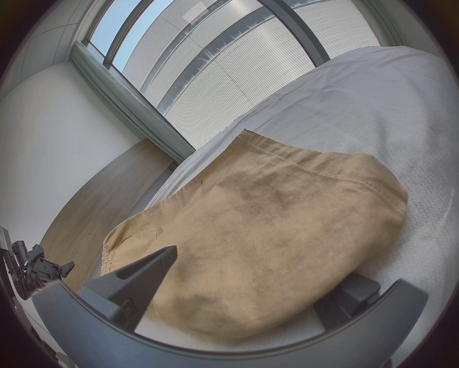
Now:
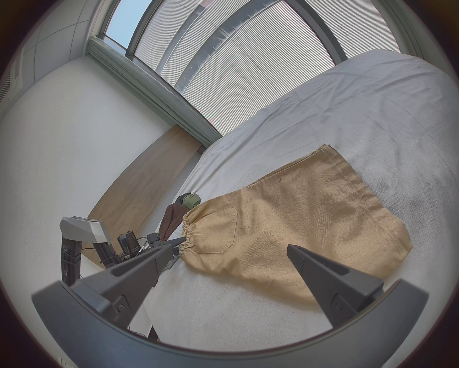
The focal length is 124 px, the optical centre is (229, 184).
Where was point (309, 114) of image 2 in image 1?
[298, 99]
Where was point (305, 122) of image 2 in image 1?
[294, 107]
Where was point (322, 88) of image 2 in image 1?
[308, 80]
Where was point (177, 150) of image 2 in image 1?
[143, 166]
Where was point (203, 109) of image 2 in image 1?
[175, 121]
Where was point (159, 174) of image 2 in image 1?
[120, 194]
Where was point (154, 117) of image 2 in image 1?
[123, 129]
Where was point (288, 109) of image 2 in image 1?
[268, 106]
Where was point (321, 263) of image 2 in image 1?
on the gripper
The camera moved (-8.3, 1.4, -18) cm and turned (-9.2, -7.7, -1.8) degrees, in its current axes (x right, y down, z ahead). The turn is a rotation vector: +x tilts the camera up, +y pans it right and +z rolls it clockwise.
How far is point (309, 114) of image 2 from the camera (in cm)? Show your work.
Match in image 1: (298, 99)
Lens distortion: too large to triangulate
Depth ≈ 36.6 cm
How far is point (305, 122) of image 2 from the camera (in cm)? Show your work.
Match in image 1: (294, 107)
Lens distortion: too large to triangulate
Depth ≈ 35.6 cm
